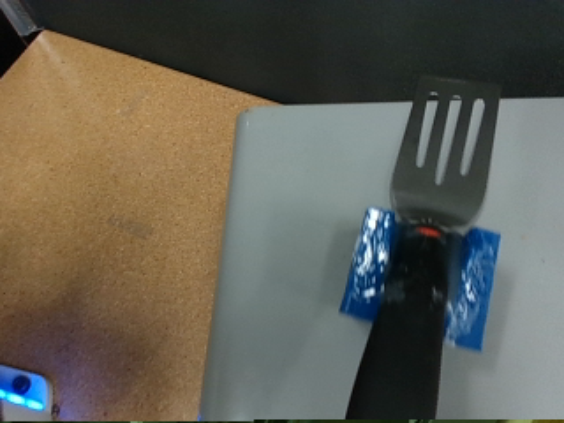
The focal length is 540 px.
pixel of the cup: not in view
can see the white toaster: no
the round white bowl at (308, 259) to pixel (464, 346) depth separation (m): can't see any round white bowl
black-handled metal slotted spatula (x, y): (432, 194)
